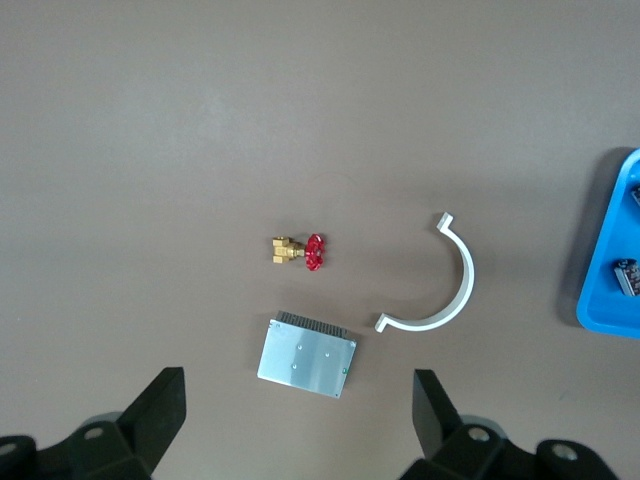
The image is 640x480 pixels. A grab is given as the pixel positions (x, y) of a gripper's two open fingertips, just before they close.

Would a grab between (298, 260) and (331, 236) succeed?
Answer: Yes

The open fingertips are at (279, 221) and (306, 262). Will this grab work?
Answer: No

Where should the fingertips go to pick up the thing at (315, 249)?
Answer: [[299, 249], [329, 249]]

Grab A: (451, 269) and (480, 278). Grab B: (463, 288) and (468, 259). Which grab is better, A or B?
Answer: A

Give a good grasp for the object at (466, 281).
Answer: [[444, 289], [472, 301]]

